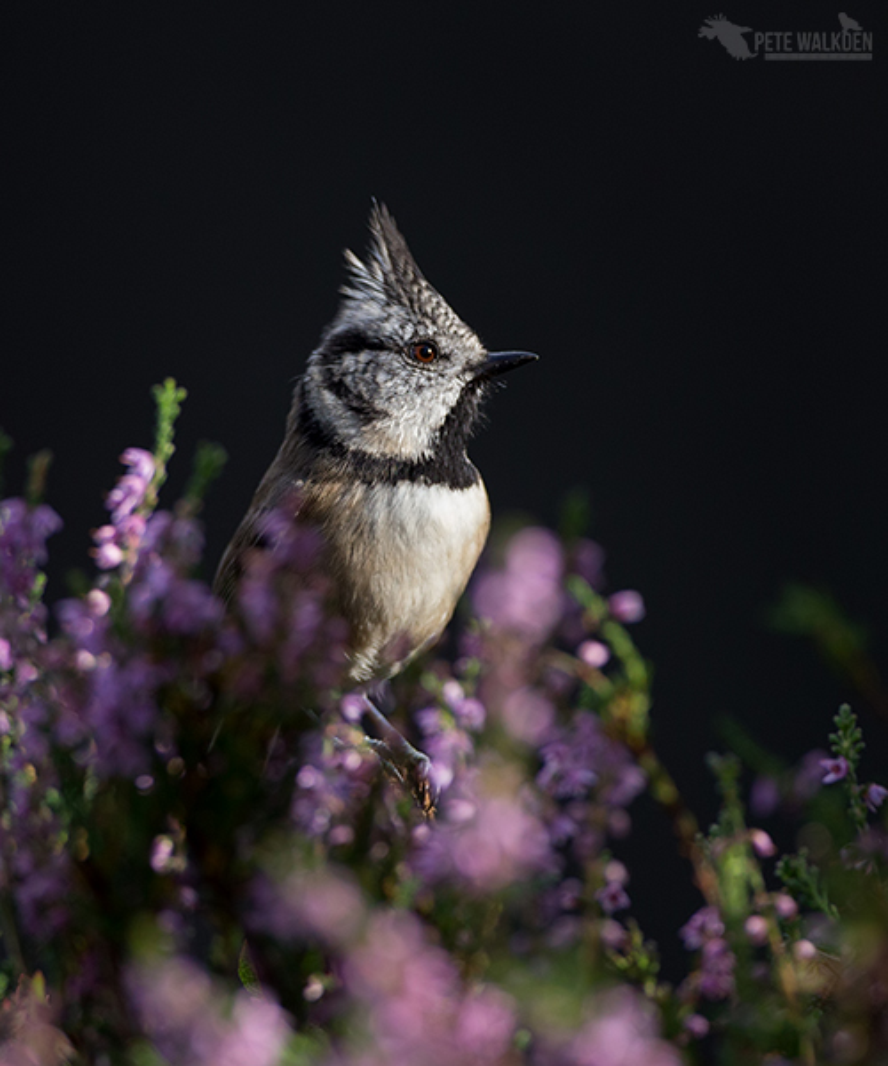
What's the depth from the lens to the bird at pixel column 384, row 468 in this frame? 0.291 m
